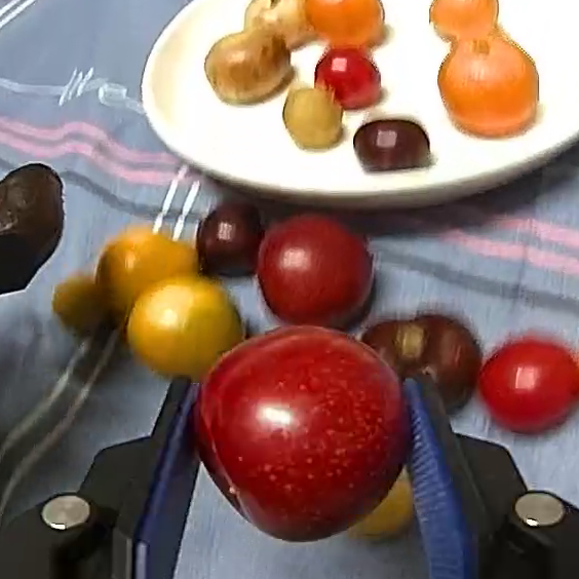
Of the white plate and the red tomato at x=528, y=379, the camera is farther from the white plate.
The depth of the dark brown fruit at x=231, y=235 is 25.0 centimetres.
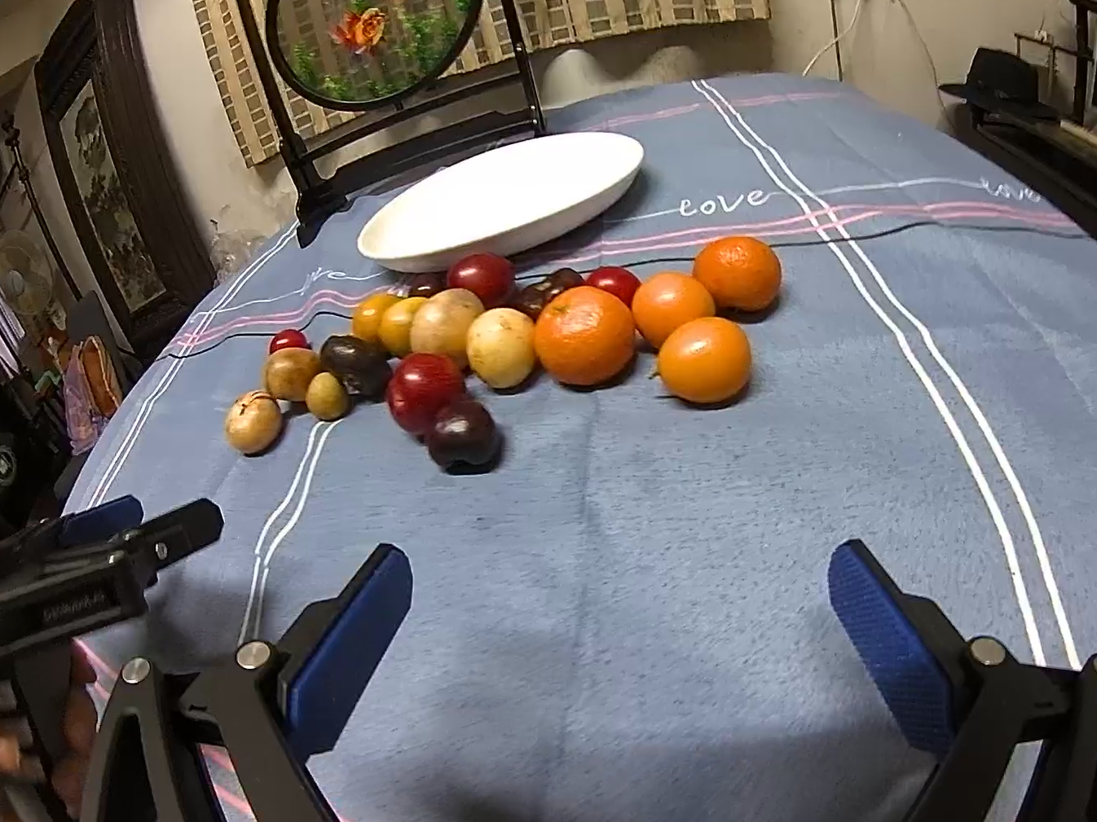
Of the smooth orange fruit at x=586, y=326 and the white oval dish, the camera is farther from the white oval dish.
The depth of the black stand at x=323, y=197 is 57.6 centimetres.
